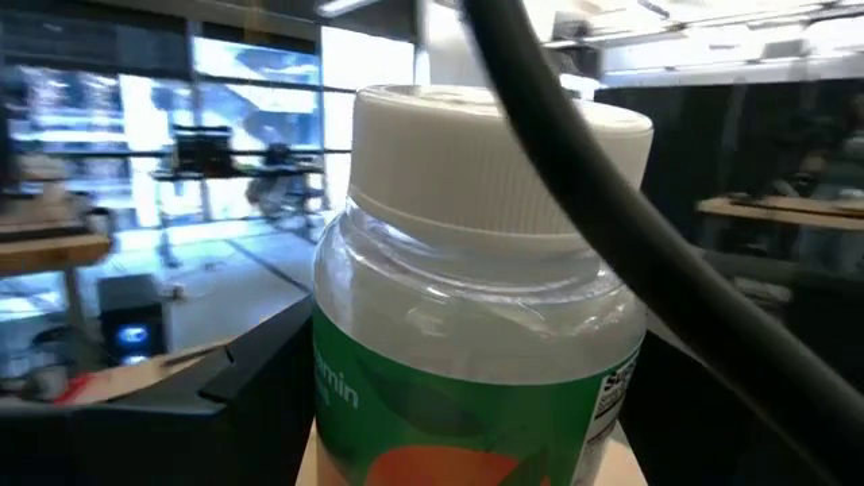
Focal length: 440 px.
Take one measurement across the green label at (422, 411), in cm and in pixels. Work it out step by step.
True size ~ 4.8 cm
Opposite edges: (317, 397), (606, 436)
Size in the image = sqrt((606 - 317)**2 + (436 - 397)**2) = 292 px
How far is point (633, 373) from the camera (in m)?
0.085
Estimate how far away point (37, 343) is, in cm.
202.4
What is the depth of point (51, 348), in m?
1.991
